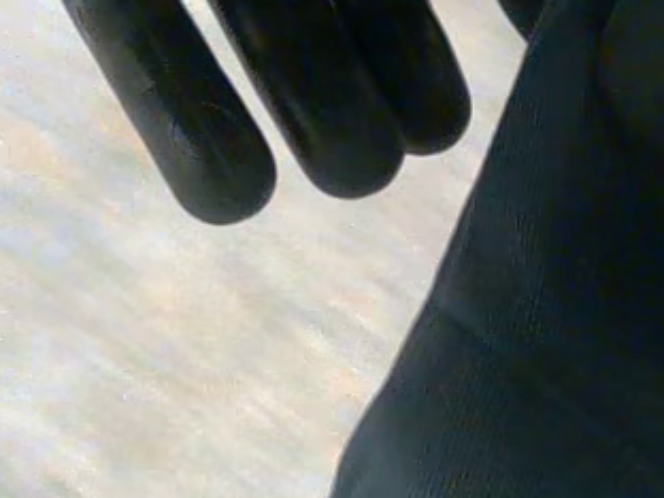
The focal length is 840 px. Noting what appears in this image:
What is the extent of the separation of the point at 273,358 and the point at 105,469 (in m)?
0.130

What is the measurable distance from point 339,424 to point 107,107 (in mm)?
257

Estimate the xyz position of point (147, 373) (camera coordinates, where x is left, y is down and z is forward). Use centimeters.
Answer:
(11.8, 8.0, 56.9)

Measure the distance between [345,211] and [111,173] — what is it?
0.151 metres

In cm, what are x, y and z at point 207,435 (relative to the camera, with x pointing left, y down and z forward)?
(8.0, 12.2, 57.4)

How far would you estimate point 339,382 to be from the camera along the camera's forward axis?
571 mm

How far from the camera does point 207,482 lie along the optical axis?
0.578 metres

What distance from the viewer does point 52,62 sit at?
0.547 m

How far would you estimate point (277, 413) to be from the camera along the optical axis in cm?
57.3

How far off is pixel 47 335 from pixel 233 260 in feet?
0.413

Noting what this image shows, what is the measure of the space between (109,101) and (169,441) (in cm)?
22.5

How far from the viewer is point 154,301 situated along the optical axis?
1.851 feet

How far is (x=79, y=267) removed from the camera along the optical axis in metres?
0.561

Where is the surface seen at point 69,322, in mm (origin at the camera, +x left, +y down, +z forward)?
(166, 46, 565)

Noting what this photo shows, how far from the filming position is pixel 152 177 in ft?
1.821

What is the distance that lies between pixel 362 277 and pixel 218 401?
125mm

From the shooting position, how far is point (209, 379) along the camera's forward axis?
57.0 cm

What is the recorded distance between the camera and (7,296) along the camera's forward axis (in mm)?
563
